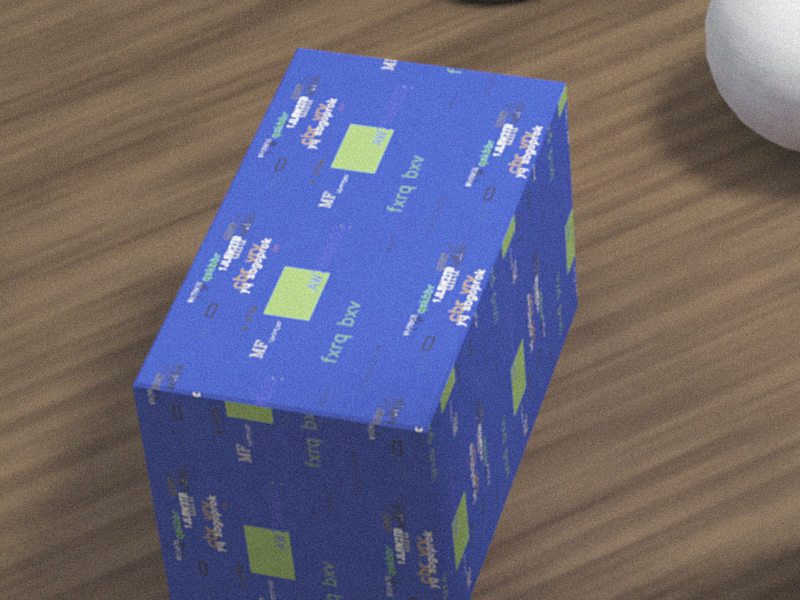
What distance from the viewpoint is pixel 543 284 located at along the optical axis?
34.22 inches

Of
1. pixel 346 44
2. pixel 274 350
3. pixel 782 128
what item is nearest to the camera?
pixel 274 350

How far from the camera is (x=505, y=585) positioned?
84.4 cm

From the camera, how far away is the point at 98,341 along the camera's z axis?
91.8cm

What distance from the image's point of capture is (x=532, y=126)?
2.784 ft

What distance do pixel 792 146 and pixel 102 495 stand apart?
21.1 centimetres

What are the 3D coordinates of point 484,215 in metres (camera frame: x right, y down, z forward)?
(0.020, -0.020, 0.826)

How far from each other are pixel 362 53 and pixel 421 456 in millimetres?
243

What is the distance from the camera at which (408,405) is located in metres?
0.781

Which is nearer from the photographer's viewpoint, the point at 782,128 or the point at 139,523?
the point at 139,523

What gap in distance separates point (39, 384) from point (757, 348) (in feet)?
0.618

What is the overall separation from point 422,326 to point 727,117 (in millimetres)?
196

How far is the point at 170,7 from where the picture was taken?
102.1cm

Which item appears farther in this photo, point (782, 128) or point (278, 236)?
point (782, 128)

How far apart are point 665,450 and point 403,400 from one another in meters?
0.114

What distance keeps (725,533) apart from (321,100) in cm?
14.7

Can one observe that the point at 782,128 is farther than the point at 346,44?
No

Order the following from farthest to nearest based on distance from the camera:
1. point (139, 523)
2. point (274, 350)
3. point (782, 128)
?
point (782, 128) > point (139, 523) > point (274, 350)

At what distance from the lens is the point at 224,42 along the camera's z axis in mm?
1007

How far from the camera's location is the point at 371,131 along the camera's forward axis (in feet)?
2.794

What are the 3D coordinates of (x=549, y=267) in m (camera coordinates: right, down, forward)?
(0.038, -0.008, 0.873)

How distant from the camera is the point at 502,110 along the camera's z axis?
33.62 inches

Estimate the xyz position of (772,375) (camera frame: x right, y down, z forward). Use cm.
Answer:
(9.6, 1.9, 89.0)
